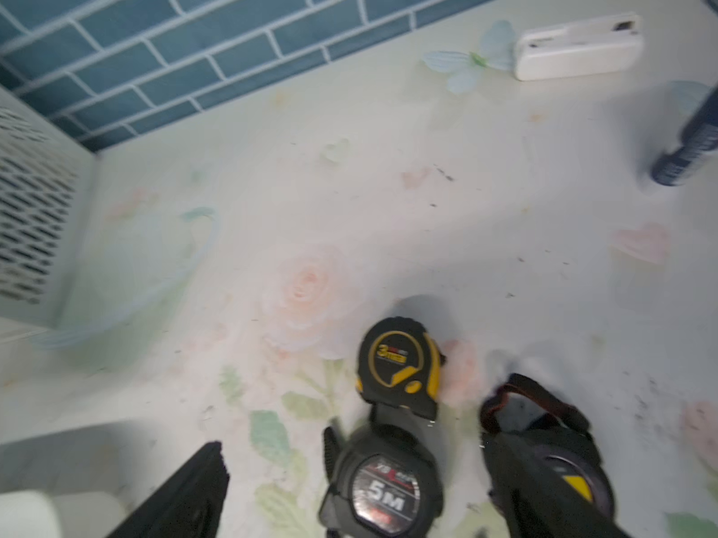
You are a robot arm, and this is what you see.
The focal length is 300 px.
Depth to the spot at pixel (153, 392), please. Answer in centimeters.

approximately 29.3 cm

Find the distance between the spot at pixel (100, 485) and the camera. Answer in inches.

approximately 10.6 in

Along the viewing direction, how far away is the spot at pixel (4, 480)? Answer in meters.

approximately 0.293 m

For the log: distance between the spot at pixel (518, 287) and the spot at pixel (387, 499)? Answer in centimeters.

approximately 18.0 cm

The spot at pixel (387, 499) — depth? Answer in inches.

approximately 7.0 in

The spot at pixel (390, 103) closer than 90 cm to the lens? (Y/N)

Y

